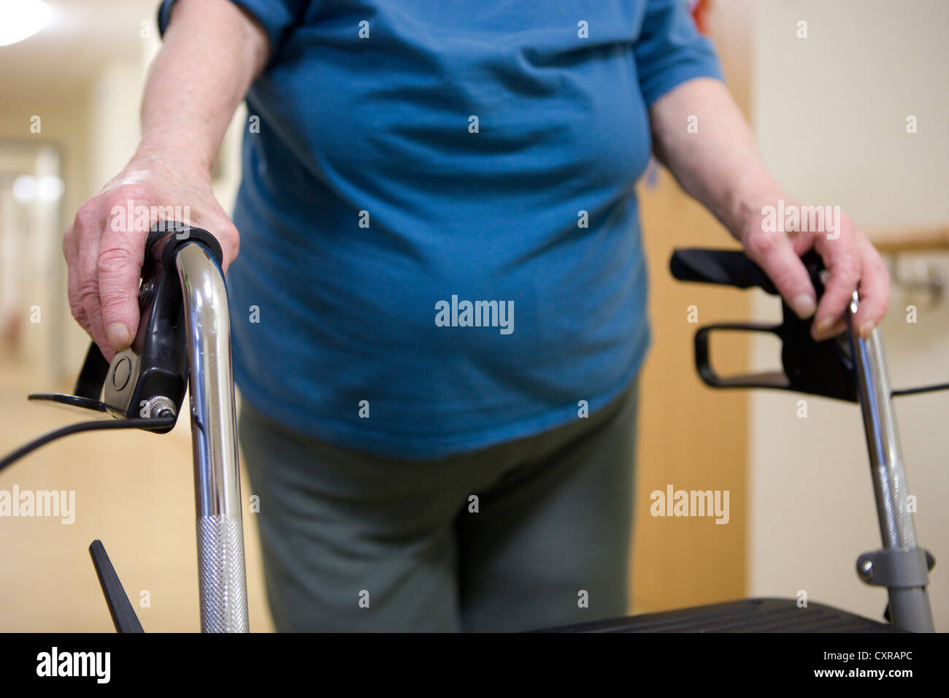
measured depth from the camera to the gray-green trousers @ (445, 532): 1.193 m.
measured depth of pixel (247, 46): 0.996 m.
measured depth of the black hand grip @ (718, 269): 1.098 m.
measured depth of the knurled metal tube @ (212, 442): 0.717 m.
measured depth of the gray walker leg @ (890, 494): 0.972 m.
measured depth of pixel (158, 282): 0.749 m.
